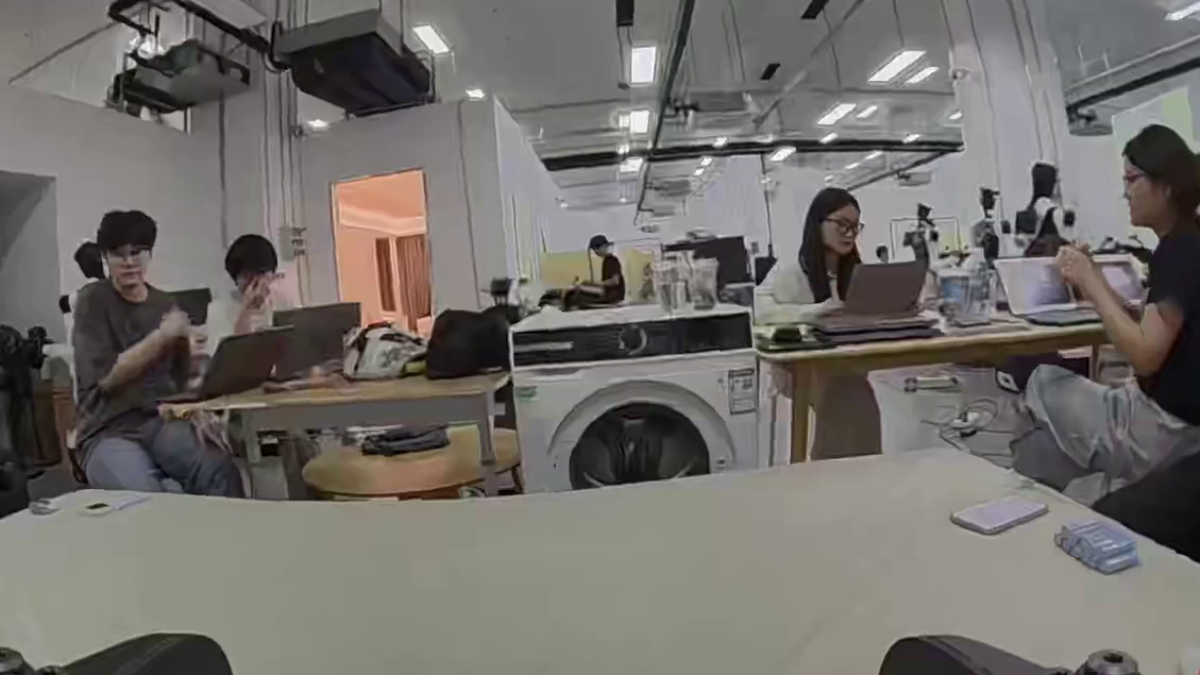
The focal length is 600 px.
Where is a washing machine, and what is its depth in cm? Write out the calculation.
Location: (627, 395)
Opposite edges: (515, 403), (757, 385)
Size in the image = sqrt((757 - 515)**2 + (403 - 385)**2) = 243 px
Physical size ~ 57.9 cm
Depth = focal length * physical size / size in the image = 600 * 57.9 / 243 = 143.0 cm
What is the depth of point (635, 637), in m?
0.58
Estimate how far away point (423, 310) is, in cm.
658.8
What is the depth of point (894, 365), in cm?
132.0
